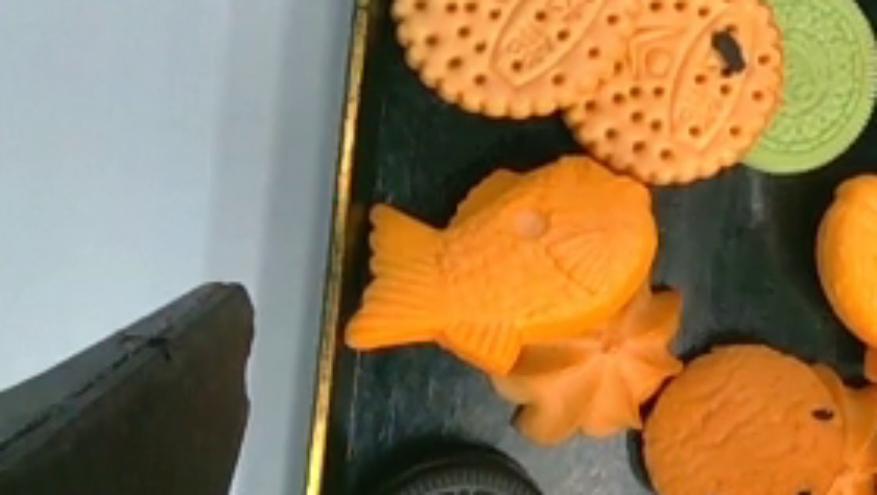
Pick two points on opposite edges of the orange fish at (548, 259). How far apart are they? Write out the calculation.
Real size ≈ 6.0 cm
Edge pixels: (355, 315), (656, 228)
Apparent size = √((656 - 355)² + (315 - 228)²) = 313 px
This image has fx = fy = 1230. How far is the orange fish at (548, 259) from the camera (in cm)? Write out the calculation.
Depth = focal length × real size / apparent size = 1230 × 6.0 / 313 = 23.6 cm
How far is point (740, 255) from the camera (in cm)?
27.7
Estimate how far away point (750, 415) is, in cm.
26.5
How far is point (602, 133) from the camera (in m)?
0.247
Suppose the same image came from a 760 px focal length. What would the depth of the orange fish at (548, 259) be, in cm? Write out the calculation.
Depth = focal length × real size / apparent size = 760 × 6.0 / 313 = 14.6 cm
